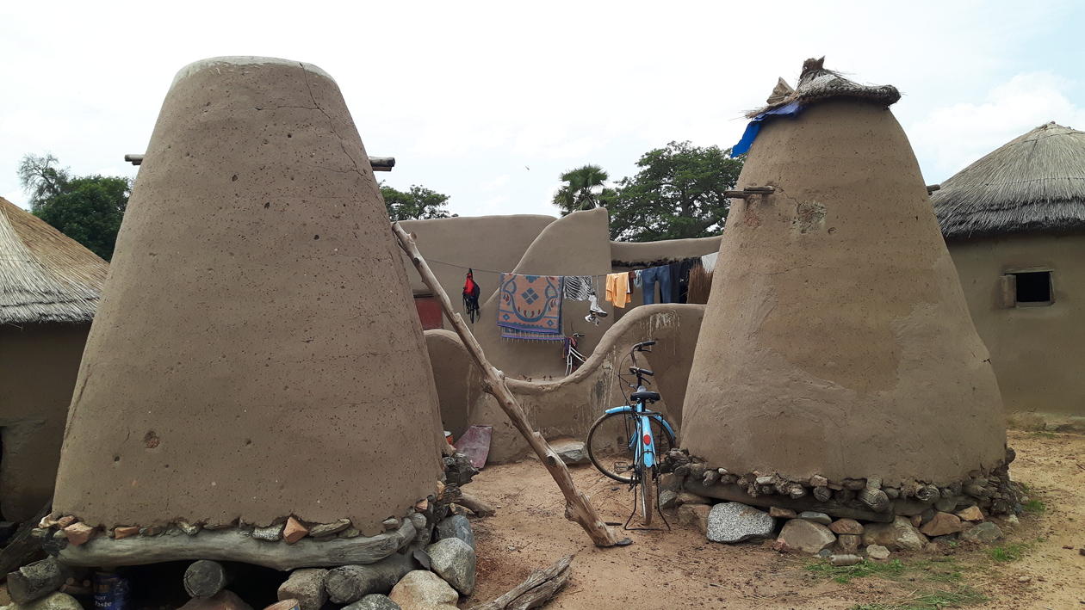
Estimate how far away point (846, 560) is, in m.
4.551
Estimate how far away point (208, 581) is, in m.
3.504
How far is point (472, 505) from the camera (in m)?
5.859
